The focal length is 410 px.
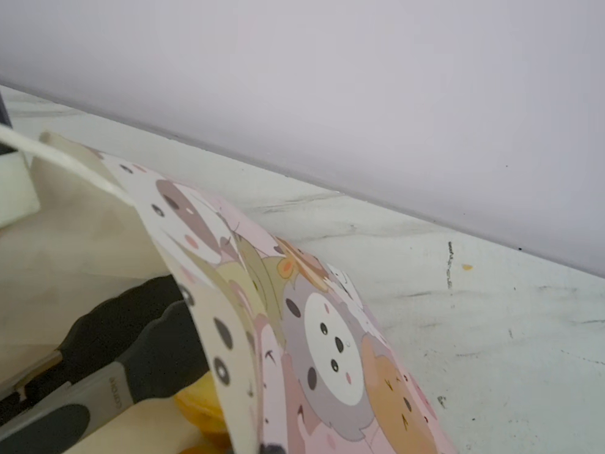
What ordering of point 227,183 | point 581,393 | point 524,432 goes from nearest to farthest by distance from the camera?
point 524,432 < point 581,393 < point 227,183

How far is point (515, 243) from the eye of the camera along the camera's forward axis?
22.54 inches

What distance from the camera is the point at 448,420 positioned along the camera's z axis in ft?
1.254

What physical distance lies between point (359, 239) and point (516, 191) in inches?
7.66

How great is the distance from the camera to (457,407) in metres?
0.392

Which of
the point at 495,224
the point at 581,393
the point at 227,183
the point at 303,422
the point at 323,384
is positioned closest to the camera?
the point at 303,422

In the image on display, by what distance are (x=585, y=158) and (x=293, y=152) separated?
32.5 centimetres

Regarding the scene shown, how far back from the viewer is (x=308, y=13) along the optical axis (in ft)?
1.464

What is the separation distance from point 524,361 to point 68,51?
2.172 ft

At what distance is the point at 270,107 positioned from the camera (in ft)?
1.729

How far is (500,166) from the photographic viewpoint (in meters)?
0.510

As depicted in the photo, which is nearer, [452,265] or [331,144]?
[452,265]

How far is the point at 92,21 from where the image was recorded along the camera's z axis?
0.506 metres

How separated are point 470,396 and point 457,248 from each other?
17.7 centimetres

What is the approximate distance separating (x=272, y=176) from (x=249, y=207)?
2.51 inches

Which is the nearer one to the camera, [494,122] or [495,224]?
[494,122]

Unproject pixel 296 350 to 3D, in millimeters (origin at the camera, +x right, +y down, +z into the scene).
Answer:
(-3, 38, 138)

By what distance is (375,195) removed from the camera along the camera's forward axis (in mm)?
575

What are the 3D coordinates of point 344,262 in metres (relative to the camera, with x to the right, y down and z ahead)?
(0.044, 0.038, 0.476)

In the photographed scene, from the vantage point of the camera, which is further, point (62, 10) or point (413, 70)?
point (62, 10)

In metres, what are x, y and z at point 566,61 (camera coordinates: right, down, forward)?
(0.246, -0.147, 0.427)

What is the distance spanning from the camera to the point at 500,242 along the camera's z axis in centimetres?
57.6

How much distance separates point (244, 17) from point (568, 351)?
18.92 inches
